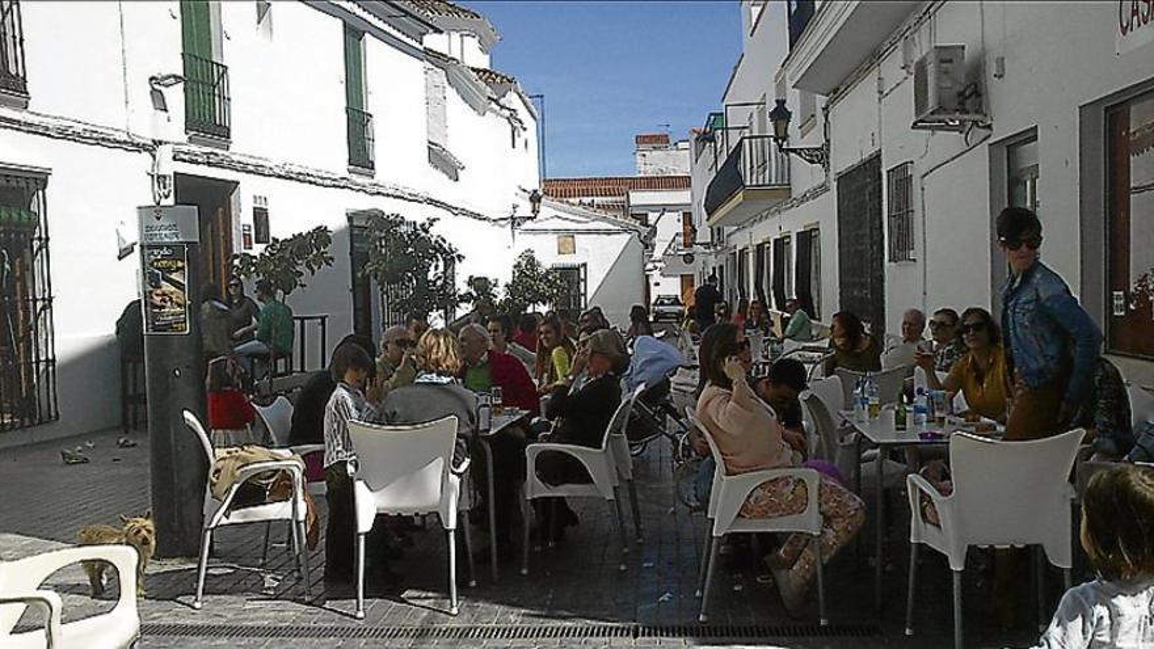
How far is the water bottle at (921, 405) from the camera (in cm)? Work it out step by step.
Endpoints: (920, 388), (921, 426)
Actual span ≈ 18.7 cm
Apparent span = √((921 - 920)² + (426 - 388)²) = 38 px
Focal length ≈ 1120 px
Depth = focal length × actual span / apparent span = 1120 × 18.7 / 38 = 551.2 cm
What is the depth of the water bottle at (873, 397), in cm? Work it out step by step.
Endpoints: (871, 375), (875, 418)
Actual span ≈ 22.4 cm
Apparent span = √((875 - 871)² + (418 - 375)²) = 43 px
Depth = focal length × actual span / apparent span = 1120 × 22.4 / 43 = 583.4 cm
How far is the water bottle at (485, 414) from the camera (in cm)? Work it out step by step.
Endpoints: (484, 392), (486, 431)
Actual span ≈ 20.7 cm
Apparent span = √((486 - 484)² + (431 - 392)²) = 39 px
Depth = focal length × actual span / apparent span = 1120 × 20.7 / 39 = 594.5 cm
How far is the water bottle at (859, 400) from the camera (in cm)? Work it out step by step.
Endpoints: (860, 376), (860, 419)
Actual span ≈ 22.4 cm
Apparent span = 419 - 376 = 43 px
Depth = focal length × actual span / apparent span = 1120 × 22.4 / 43 = 583.4 cm
